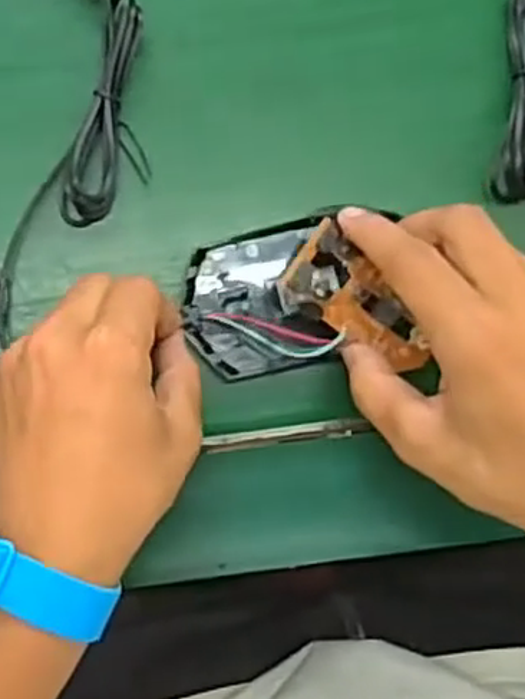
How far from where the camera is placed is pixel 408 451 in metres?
0.348

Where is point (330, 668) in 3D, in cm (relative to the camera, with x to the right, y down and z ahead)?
(3.3, 17.0, 51.6)

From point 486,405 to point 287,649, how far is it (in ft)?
0.931

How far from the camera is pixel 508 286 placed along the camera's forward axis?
330 mm

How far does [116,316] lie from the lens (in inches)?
12.61

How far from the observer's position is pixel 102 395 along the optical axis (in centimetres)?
31.2

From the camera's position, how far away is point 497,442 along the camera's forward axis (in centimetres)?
32.6

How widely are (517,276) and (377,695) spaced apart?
0.900 feet

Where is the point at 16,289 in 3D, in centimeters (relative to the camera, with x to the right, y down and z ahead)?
(-11.1, -2.7, 39.2)

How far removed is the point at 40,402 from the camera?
0.312 meters

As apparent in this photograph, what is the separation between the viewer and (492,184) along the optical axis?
41.7 centimetres

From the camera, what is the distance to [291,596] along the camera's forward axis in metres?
0.590

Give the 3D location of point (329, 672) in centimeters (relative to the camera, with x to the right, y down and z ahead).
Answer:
(3.3, 17.1, 51.5)

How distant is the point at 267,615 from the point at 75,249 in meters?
0.289

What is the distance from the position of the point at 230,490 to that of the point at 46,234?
0.473 feet

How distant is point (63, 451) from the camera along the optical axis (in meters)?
0.311
